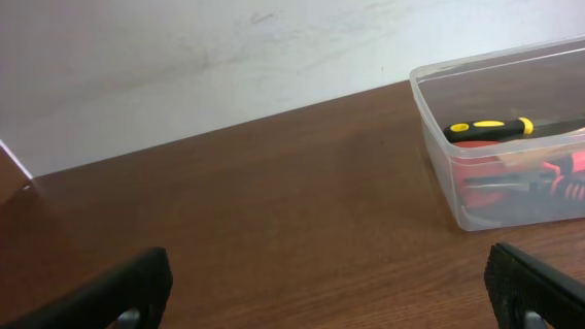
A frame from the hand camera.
the container near x=543, y=81 forward distance from tips along the gripper's pointing direction (cm): 32
the yellow-black handle near x=484, y=129 left/right of gripper: right
the yellow-black handle near x=484, y=129 axial distance ahead of gripper (cm): 29
lateral correction for the container near x=543, y=81 (cm): 26 right
